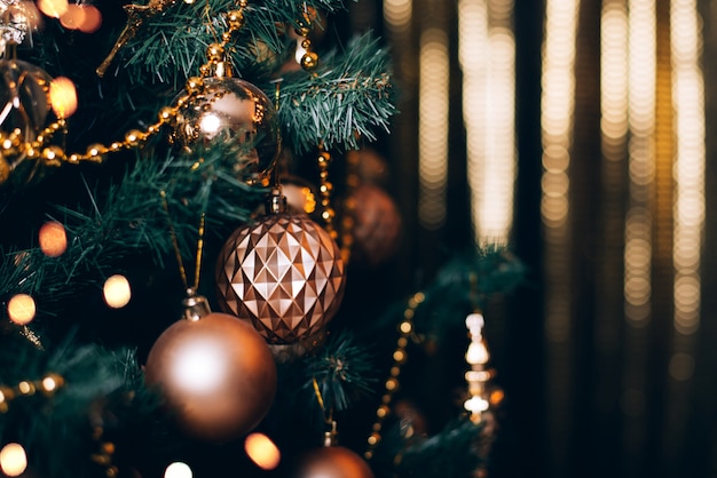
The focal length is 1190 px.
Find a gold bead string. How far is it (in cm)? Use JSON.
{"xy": [394, 373], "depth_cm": 67.9}
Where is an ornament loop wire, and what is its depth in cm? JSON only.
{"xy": [178, 248], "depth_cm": 51.8}
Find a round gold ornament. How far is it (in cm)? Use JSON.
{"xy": [213, 375], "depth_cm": 50.8}
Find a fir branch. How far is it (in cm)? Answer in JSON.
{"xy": [461, 291], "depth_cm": 70.4}
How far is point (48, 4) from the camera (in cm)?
53.2
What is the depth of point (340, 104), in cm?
56.6
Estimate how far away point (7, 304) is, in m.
0.53
